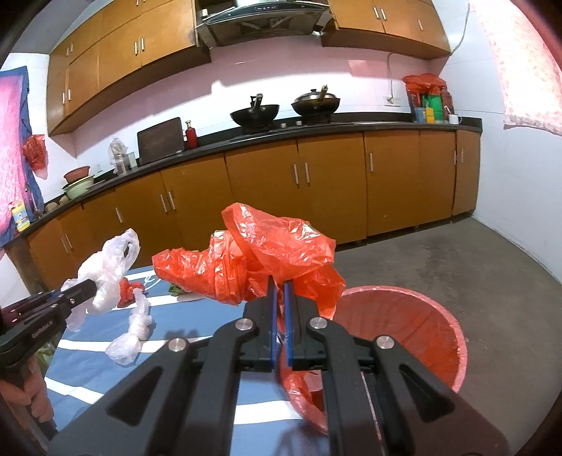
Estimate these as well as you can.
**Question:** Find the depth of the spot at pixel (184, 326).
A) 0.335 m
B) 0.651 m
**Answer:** A)

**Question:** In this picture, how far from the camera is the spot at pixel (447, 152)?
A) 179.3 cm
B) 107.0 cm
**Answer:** B)

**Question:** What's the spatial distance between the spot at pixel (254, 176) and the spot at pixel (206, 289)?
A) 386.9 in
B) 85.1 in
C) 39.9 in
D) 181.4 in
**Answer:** C)

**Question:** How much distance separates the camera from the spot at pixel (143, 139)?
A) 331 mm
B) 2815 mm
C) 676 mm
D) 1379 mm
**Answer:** D)

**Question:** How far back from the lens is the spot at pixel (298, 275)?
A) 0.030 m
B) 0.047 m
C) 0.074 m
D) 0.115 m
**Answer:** D)

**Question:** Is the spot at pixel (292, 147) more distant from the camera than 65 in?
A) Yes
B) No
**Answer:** B)

